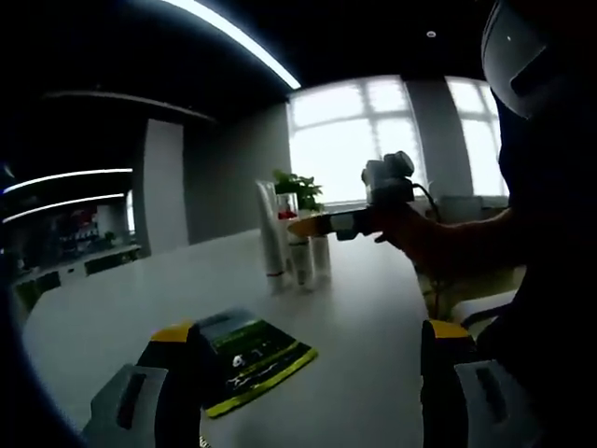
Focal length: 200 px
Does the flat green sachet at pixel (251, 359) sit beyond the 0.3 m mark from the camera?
No.
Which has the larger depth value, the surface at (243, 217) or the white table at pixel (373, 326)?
The surface at (243, 217).
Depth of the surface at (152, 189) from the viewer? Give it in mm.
2007 mm.
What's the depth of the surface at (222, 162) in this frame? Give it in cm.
269.6 cm.
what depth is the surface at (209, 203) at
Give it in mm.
2845 mm.
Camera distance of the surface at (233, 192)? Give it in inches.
105.9 in.
